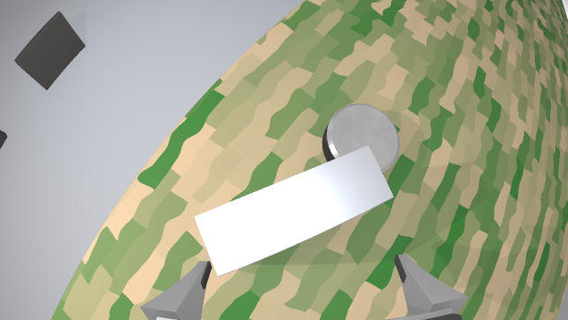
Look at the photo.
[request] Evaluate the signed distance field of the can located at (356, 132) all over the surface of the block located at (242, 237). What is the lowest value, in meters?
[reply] 0.004
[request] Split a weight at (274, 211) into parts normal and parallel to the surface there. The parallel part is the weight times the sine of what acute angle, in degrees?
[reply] 0
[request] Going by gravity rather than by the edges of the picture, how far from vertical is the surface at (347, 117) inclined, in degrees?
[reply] 90
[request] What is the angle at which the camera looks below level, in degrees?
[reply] 73
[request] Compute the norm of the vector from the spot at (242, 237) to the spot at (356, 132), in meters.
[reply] 0.170
